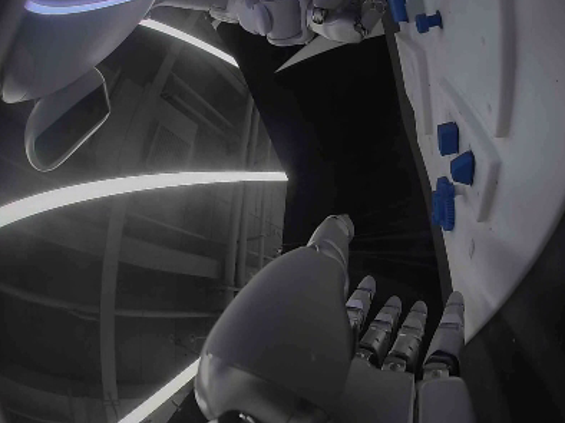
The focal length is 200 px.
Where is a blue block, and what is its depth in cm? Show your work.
Pixel: (465, 165)
Edge pixels: (462, 154), (462, 182)
Size in the image = 182 - 154 = 28 px
Actual size ≈ 1.5 cm
Depth = focal length · actual size / size in the image = 200 · 1.5 / 28 = 10.7 cm
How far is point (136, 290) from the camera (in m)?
1.65
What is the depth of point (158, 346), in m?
1.87
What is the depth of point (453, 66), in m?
0.10
